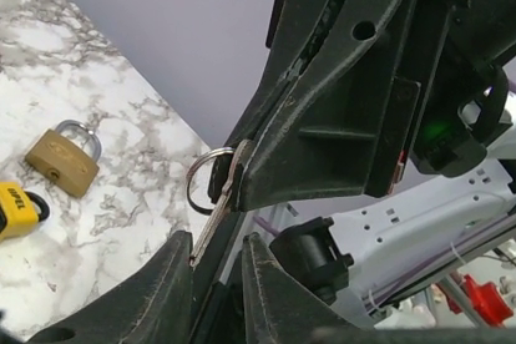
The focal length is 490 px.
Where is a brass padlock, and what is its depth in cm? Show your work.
Position in the image: (55, 157)
Endpoints: (44, 135), (95, 173)
Apparent size = √((95 − 44)² + (173 − 135)²) = 64 px
Real size ≈ 6.3 cm
Distance = focal length × real size ÷ apparent size = 490 × 6.3 ÷ 64 = 48.2 cm
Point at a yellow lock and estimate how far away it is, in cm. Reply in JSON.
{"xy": [0, 208], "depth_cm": 38.1}
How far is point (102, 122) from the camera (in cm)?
60.6
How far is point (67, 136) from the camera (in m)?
0.541
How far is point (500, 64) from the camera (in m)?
0.276
